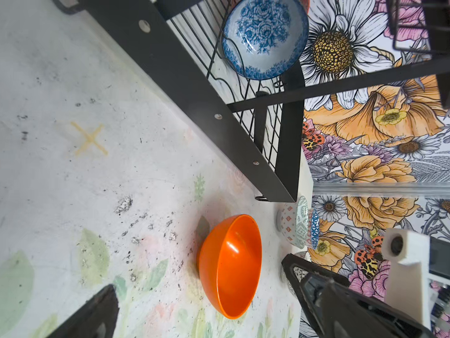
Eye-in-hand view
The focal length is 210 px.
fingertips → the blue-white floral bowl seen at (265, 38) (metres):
0.358
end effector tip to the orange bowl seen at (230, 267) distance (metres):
0.202
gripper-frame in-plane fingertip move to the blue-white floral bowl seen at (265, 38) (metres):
right: 0.070; up: 0.126
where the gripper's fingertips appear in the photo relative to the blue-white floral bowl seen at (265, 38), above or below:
below
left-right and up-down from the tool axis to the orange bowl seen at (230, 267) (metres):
right: 0.012; down: 0.143
